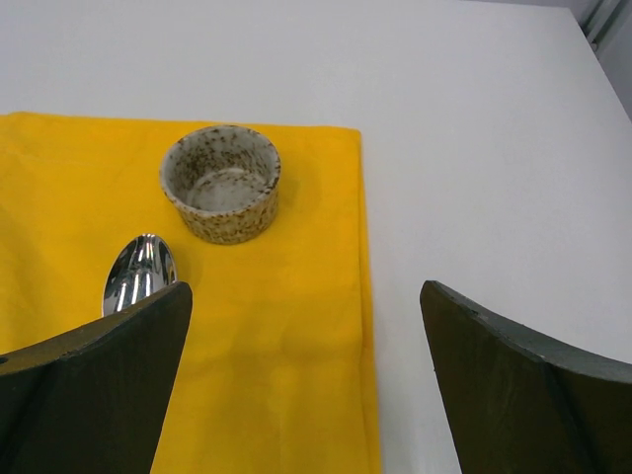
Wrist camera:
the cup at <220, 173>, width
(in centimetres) 6.7 centimetres
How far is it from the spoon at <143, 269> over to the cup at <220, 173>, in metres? 0.092 metres
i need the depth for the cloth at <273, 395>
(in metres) 0.199 metres
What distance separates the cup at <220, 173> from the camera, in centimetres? 27.3 centimetres
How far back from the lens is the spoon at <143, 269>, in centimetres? 21.2 centimetres
